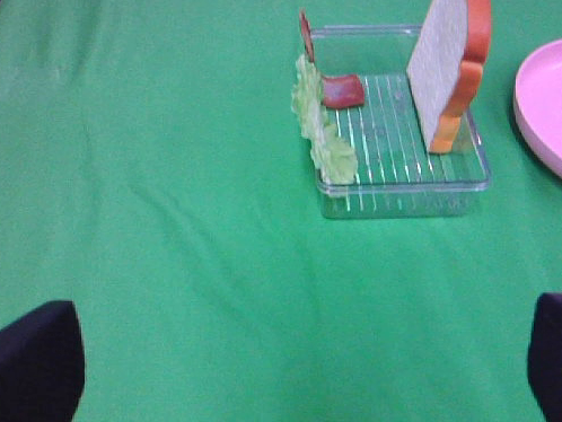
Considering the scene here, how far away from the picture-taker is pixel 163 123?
512mm

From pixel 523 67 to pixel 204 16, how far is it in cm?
33.1

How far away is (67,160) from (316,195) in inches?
8.48

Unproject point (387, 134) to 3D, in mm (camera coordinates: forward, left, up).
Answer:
(506, -98, 70)

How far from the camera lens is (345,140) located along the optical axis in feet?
1.648

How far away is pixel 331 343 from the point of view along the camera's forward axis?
0.395m

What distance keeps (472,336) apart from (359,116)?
0.741 feet

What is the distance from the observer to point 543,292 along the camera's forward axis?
417 mm

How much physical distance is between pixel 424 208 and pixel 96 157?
283 mm

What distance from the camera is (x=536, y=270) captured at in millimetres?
428

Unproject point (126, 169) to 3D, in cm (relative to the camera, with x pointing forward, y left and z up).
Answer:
(48.1, 13.1, 3.5)

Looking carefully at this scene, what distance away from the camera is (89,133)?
50.4cm

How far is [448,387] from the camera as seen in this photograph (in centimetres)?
37.8

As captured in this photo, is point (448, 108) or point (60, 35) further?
point (60, 35)

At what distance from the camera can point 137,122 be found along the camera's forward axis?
1.682 ft

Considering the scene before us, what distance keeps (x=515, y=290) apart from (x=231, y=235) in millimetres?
221

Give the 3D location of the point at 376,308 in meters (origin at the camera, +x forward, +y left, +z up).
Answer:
(0.410, -0.070, -0.072)

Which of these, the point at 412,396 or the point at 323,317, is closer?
the point at 412,396

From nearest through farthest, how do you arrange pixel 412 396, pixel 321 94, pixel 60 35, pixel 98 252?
pixel 412 396, pixel 98 252, pixel 321 94, pixel 60 35

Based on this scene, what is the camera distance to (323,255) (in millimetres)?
434

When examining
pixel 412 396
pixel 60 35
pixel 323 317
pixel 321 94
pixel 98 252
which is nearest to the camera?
pixel 412 396

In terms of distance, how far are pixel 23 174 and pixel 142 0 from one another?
0.826ft

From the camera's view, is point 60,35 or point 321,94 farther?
point 60,35
